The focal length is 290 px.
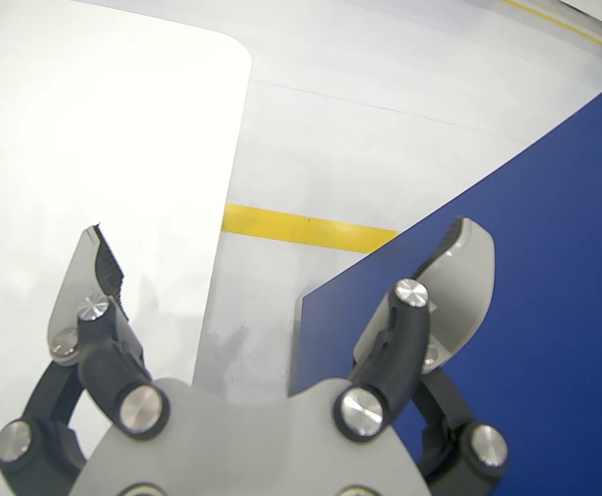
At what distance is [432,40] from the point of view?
1.652m

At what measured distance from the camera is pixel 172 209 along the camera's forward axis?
8.78 inches

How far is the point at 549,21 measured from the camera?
7.843 feet

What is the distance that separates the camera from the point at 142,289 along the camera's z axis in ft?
0.644

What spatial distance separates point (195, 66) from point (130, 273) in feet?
0.770

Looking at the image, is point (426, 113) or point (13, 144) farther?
point (426, 113)

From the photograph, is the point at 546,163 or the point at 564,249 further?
the point at 546,163

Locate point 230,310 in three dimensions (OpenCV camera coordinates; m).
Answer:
(-0.197, 0.168, 0.783)

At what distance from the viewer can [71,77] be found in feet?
0.772

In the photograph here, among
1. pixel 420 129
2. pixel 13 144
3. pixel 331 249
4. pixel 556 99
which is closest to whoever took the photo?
pixel 13 144

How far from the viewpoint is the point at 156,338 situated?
19.0cm

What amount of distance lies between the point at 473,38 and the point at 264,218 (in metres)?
1.972

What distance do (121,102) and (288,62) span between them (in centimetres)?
122.1

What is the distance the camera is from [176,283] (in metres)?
0.205

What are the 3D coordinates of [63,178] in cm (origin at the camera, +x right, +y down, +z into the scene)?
(-18.9, -5.3, 20.3)

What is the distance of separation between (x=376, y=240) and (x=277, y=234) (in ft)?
1.115

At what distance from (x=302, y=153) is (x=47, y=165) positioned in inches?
36.34

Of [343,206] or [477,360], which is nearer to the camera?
[477,360]

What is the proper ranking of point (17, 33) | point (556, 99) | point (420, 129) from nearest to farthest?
1. point (17, 33)
2. point (420, 129)
3. point (556, 99)

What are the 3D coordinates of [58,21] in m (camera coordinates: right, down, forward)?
(-0.268, -0.250, 0.255)

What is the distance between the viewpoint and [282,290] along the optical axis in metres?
0.843

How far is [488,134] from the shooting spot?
1.437 metres

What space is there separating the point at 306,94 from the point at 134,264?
1199 millimetres
